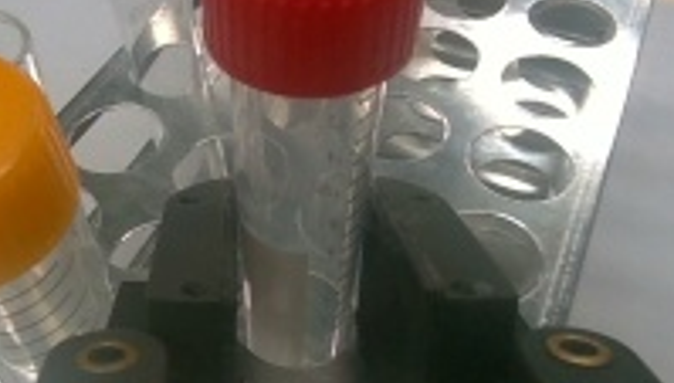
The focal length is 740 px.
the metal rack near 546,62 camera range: 16.0 centimetres.
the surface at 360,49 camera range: 6.2 centimetres.
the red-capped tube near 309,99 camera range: 6.5 centimetres.
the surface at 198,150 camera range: 13.9 centimetres.
